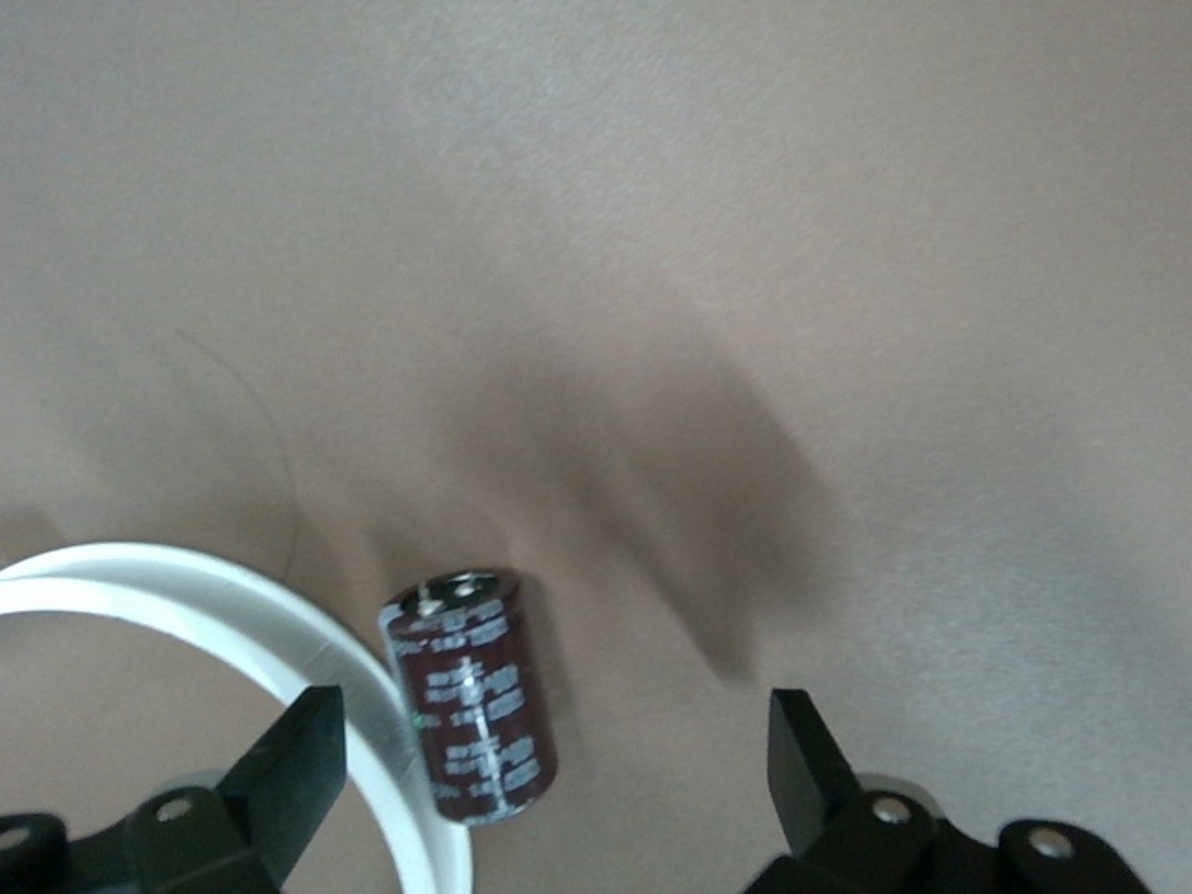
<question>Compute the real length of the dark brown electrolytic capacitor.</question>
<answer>~53 mm</answer>
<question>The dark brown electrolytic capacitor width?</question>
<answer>~26 mm</answer>
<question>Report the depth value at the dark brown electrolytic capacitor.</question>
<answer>~142 mm</answer>
